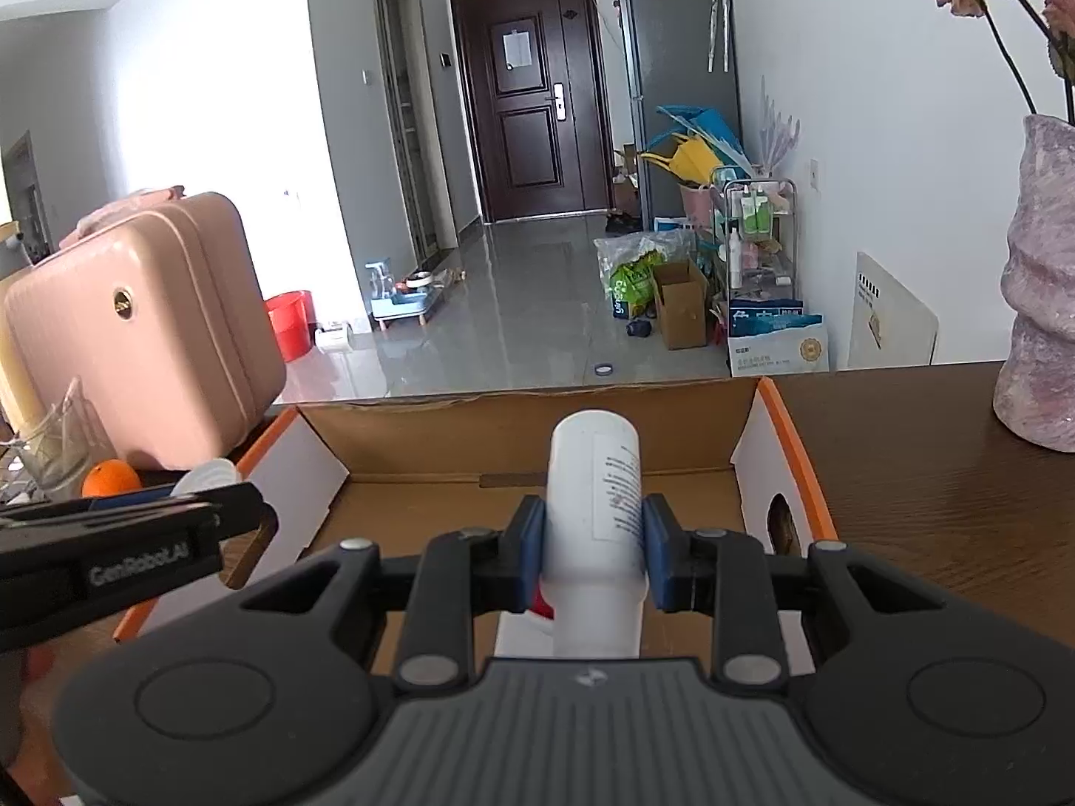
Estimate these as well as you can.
What is the Euclidean distance between the white cylindrical bottle near (x=593, y=560) and the box near (x=679, y=287) in millimeters?
Answer:
Close to 2045 millimeters.
For the box near (x=679, y=287), is its width over 300 millimeters?
Answer:
no
Give the depth of the box near (x=679, y=287) relative to the camera. [millimeters]
Answer:
2094 millimeters or so.
What's the z-distance of the white cylindrical bottle near (x=593, y=560) from the camera in millimeters?
Answer:
Somewhere near 115 millimeters.
